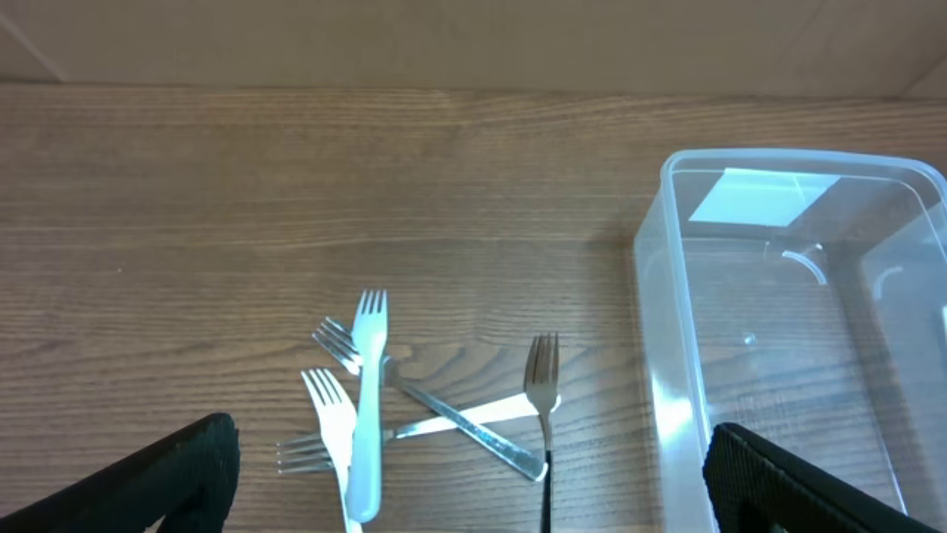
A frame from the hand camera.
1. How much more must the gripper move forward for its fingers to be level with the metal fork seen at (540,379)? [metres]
0.209 m.
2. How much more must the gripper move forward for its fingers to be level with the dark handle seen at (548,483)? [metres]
0.155 m.
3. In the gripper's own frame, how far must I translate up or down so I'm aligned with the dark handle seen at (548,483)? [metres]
Down: 0.200 m.
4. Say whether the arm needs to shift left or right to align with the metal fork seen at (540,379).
Right.
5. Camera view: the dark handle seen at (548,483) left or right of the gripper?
Right.
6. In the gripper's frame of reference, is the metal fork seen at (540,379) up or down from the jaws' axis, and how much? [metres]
Down: 0.156 m.
